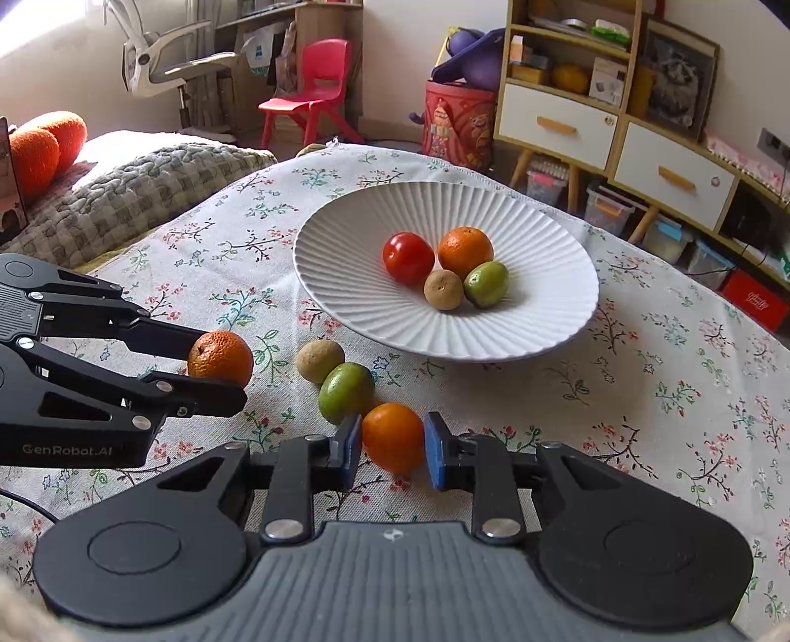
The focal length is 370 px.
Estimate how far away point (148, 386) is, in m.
0.117
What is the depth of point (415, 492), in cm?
16.5
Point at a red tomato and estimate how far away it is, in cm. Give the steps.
Pixel: (407, 257)
Edge pixels: (391, 275), (425, 241)
Apparent span = √((425 - 391)² + (275 - 241)²) = 48 px
True span ≈ 3.4 cm
Distance = focal length · true span / apparent span = 370 · 3.4 / 48 = 26.2 cm
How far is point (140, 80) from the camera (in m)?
0.968
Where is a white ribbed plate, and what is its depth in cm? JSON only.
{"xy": [549, 301], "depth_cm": 22.6}
